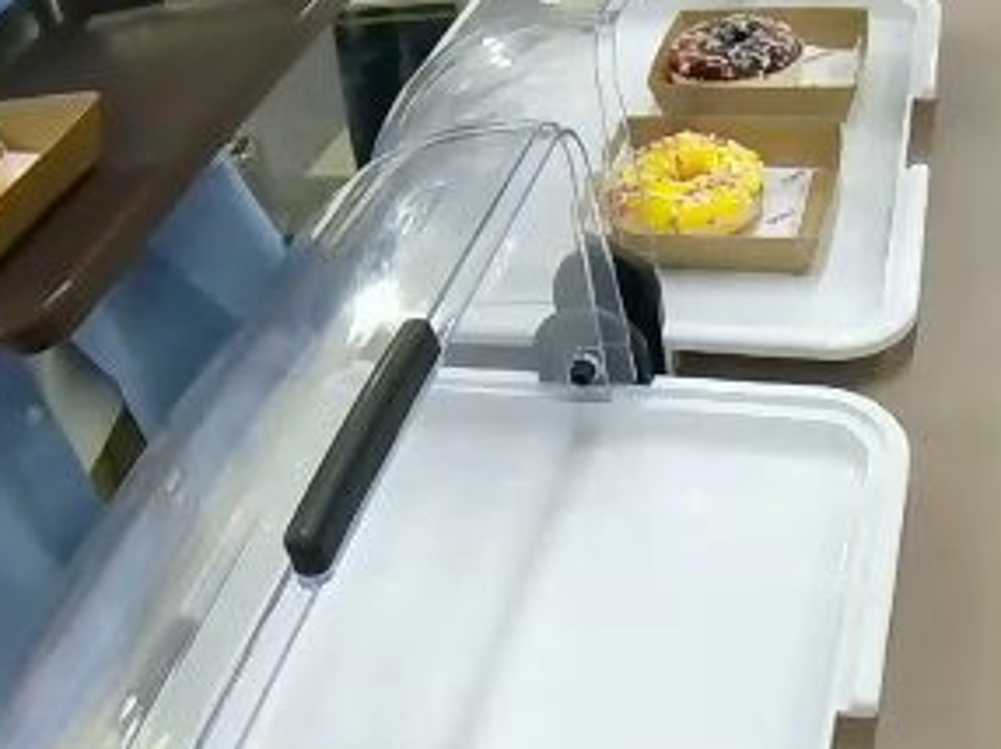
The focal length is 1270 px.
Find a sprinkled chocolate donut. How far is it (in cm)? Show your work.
Pixel: (743, 43)
Endpoints: (673, 47), (799, 47)
Span in the image = 799 - 673 = 126 px
True span ~ 8.6 cm
Distance from the camera = focal length * true span / span in the image = 1270 * 8.6 / 126 = 86.7 cm
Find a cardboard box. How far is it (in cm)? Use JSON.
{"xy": [827, 26], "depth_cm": 87.3}
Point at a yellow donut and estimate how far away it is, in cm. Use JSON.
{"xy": [687, 183], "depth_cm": 72.2}
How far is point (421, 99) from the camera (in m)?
0.553
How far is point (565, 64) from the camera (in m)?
0.546
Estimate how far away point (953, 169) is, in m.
0.759
